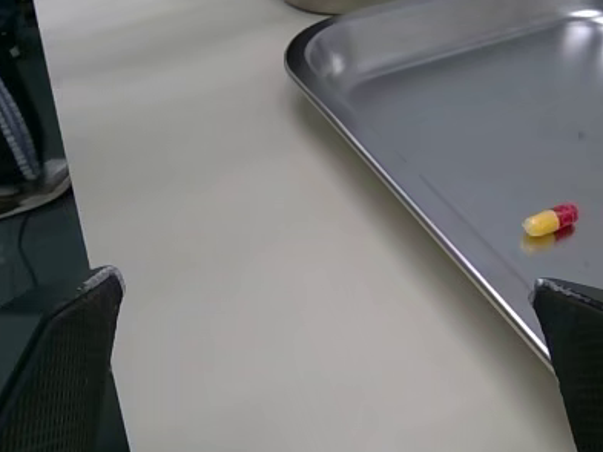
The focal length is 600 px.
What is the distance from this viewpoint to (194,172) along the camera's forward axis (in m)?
0.272

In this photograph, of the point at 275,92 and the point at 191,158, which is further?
the point at 275,92

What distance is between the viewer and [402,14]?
0.311m

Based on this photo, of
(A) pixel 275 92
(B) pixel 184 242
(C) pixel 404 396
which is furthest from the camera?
(A) pixel 275 92

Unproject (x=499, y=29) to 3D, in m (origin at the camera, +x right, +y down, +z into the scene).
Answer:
(0.109, -0.108, 0.336)

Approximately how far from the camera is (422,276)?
21.2 centimetres

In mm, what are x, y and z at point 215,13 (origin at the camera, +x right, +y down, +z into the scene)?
(-58, -144, 410)

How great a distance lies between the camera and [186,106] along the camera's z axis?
0.317 metres

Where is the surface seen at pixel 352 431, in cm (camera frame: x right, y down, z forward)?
(1.4, 5.9, 16.9)

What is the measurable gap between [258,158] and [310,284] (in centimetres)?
8.5

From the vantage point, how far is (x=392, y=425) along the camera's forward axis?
169mm

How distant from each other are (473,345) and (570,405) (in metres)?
0.097

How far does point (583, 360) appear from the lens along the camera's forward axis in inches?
3.48

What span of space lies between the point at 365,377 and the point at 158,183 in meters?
0.136

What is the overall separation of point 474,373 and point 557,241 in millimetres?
66

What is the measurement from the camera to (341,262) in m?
0.220

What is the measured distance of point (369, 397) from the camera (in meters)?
0.177

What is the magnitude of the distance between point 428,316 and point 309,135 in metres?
0.121

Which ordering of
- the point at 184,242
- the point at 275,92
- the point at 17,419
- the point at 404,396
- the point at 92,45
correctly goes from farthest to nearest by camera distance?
the point at 92,45 > the point at 275,92 > the point at 184,242 > the point at 404,396 > the point at 17,419

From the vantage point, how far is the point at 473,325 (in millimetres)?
194

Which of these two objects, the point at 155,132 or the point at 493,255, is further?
the point at 155,132

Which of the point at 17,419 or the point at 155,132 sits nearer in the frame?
the point at 17,419

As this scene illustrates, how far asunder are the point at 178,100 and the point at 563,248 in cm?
20.8
